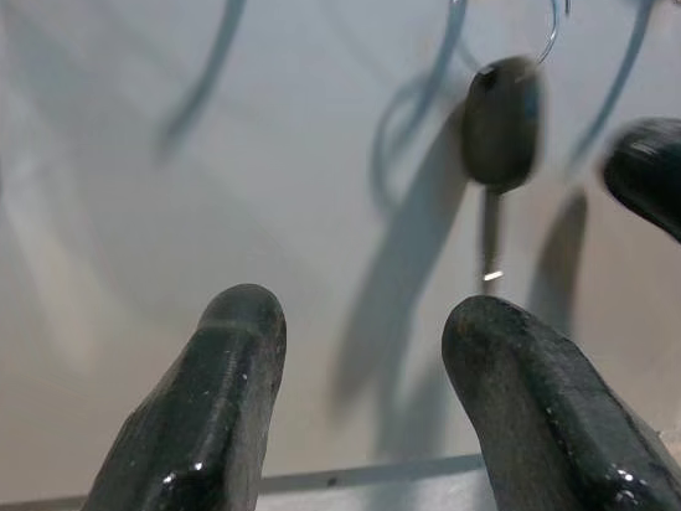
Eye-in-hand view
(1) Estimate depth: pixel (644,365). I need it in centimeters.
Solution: 18.8 cm.
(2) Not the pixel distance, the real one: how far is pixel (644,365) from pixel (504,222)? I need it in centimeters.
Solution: 8.9 cm.
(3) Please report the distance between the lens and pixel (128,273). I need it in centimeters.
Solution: 13.1 cm.
